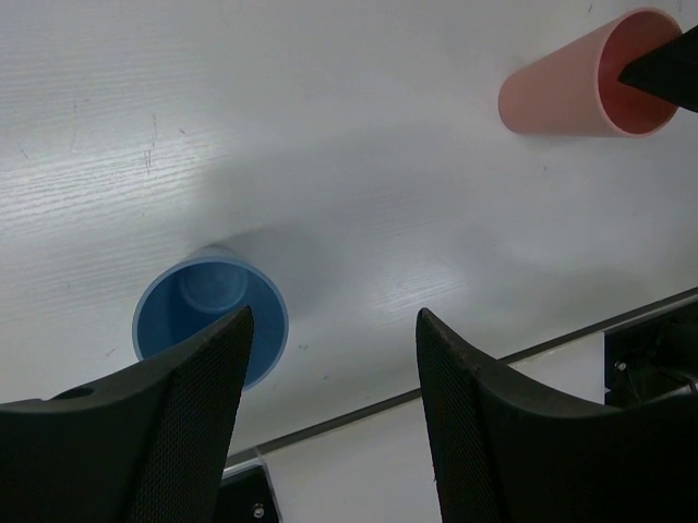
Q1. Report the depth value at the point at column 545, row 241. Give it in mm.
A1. ~462mm

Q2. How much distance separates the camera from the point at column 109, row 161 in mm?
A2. ~325mm

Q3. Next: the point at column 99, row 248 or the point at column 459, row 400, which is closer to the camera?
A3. the point at column 459, row 400

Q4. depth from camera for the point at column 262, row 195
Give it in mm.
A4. ~364mm

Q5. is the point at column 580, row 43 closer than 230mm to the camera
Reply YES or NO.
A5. NO

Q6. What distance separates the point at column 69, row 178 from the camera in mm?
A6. ~319mm

